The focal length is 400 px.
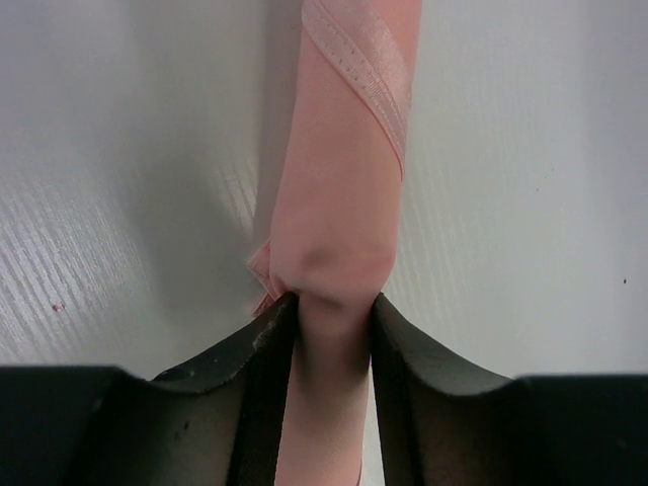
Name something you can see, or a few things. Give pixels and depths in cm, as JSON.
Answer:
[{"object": "rolled napkin", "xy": [339, 203], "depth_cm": 12.2}]

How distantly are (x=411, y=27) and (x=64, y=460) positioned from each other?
0.469ft

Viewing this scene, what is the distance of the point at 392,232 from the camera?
13.1 cm

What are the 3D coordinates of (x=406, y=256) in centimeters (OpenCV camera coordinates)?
(3.3, 0.5, 16.8)

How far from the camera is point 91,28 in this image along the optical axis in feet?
0.349

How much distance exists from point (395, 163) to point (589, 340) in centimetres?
20.0

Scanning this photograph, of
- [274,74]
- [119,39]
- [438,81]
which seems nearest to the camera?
[119,39]

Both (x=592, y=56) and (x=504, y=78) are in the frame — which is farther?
(x=592, y=56)

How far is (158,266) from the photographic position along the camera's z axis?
0.127 m

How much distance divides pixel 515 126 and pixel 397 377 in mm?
145

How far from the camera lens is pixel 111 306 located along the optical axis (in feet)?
0.403

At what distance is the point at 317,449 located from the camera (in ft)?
0.438

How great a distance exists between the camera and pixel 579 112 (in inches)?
7.71

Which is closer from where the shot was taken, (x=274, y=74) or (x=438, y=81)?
(x=274, y=74)

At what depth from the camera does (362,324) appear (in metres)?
0.128

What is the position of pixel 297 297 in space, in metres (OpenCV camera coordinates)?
(-0.011, 0.017, 0.131)

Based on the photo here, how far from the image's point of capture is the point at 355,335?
5.02 inches

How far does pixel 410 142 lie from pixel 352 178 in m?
0.047
